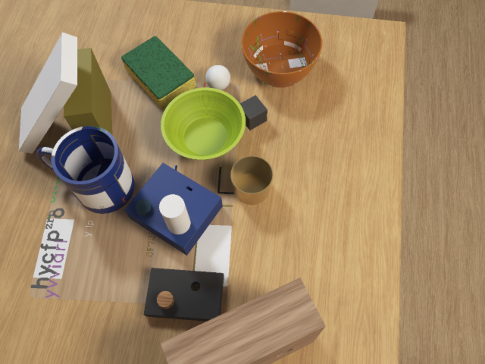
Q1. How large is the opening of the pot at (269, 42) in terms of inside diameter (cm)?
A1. 12.1

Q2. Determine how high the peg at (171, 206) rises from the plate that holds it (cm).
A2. 6.1

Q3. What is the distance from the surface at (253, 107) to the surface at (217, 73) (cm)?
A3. 8.1

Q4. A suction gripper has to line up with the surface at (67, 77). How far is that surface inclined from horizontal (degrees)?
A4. 38

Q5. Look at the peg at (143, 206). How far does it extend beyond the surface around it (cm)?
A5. 0.6

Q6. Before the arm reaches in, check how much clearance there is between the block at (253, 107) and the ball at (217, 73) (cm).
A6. 4.8

